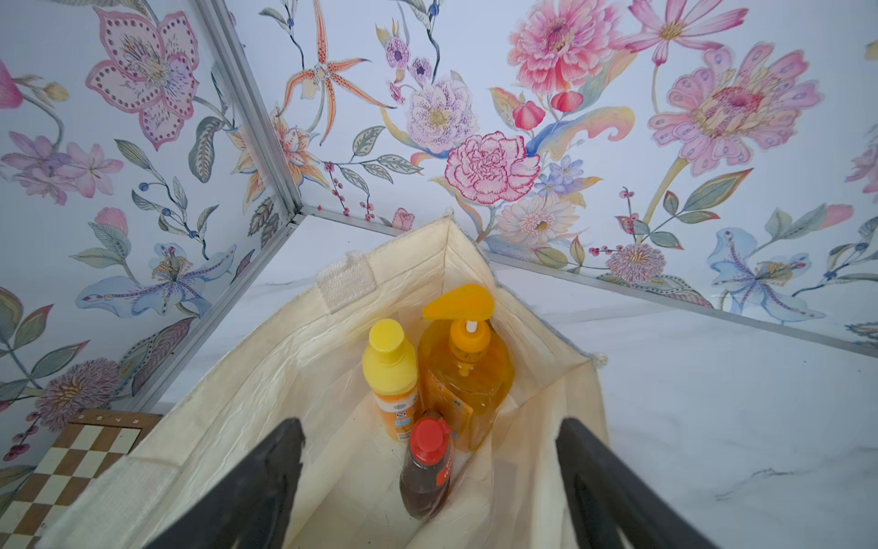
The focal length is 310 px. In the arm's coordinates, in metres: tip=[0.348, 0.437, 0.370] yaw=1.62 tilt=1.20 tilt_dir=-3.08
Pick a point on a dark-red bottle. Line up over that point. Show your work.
Dark-red bottle: at (425, 475)
Spot straight below the gripper: (436, 528)
Error right in the image ≈ -0.008 m
Error up in the image ≈ 0.023 m
Image right, in the arm's axes = (cos(yaw), sin(yaw)) = (cos(1.62), sin(1.62)) = (-0.049, 0.999)
Image up, in the arm's axes = (-sin(yaw), cos(yaw)) = (-0.999, -0.049)
Move = error right × image right + error up × image up = -0.008 × (-0.049, 0.999) + 0.023 × (-0.999, -0.049) = (-0.023, -0.009) m
New position = tip + move = (0.348, 0.437) + (-0.023, -0.009) = (0.325, 0.428) m
Distance to move = √((-0.023)² + (-0.009)²) = 0.025 m
Already lined up (within 0.02 m)? 0.025 ≥ 0.02, so no
